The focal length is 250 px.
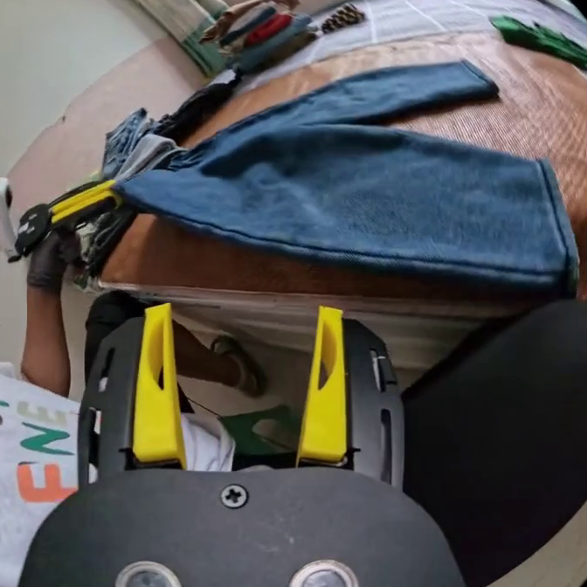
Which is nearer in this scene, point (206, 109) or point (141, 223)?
point (141, 223)

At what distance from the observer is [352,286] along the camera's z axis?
1.011 ft

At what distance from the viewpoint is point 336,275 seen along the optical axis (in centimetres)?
32.3

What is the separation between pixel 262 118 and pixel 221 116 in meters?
0.47

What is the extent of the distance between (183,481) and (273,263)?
1.148ft

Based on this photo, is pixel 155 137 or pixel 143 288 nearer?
pixel 143 288

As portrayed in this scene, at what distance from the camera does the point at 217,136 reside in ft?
2.22

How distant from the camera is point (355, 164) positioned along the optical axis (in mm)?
347

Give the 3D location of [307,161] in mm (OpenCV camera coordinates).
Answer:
(30, -221, 384)

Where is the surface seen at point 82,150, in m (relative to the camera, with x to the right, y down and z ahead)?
(-1.658, -1.243, 1.336)

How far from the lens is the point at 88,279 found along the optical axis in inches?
41.34

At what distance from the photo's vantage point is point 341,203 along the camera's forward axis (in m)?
0.33

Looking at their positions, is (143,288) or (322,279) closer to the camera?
(322,279)

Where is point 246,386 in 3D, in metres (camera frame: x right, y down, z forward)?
(-0.217, 0.446, 1.110)

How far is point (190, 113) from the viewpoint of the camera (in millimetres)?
1007

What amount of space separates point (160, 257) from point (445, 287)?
0.64 m

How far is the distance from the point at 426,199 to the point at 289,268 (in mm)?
208

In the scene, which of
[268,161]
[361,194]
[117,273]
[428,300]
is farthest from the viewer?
[117,273]

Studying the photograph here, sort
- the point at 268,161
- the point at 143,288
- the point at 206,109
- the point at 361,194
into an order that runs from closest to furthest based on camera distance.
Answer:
the point at 361,194 < the point at 268,161 < the point at 143,288 < the point at 206,109

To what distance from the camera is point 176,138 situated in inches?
42.34

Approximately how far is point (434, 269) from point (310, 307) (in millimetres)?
167

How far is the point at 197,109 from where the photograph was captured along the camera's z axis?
1.01m

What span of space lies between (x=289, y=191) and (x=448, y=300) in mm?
271
